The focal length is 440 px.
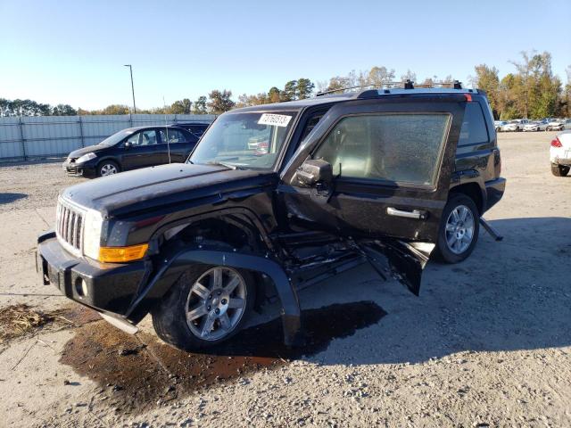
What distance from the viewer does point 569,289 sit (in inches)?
175

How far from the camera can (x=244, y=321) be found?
3641 mm

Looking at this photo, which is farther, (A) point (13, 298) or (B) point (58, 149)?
(B) point (58, 149)

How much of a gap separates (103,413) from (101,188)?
174 cm

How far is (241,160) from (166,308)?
168cm

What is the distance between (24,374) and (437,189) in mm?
3412

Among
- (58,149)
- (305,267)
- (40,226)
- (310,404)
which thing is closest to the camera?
(310,404)

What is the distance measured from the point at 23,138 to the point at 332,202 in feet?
90.9

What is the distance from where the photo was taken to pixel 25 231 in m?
7.32

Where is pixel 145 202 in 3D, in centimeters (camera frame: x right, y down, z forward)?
(-100, -8, 318)

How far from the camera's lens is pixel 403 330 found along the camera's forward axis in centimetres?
376

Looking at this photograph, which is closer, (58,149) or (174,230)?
(174,230)

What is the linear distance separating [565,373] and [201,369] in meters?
2.55

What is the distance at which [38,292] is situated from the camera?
471 centimetres

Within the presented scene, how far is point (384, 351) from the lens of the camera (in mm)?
3426

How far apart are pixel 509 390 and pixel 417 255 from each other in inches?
50.0

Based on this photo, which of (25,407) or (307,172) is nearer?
(25,407)

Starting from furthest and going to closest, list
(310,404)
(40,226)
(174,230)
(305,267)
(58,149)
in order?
1. (58,149)
2. (40,226)
3. (305,267)
4. (174,230)
5. (310,404)

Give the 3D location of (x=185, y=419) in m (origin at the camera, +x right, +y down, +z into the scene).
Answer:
(-0.61, 1.25, 2.70)

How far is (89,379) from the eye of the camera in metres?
3.13

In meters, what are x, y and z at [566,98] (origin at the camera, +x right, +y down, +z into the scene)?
(45.61, -18.78, 72.19)

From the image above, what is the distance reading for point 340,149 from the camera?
12.9 ft

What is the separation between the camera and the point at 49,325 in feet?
13.0
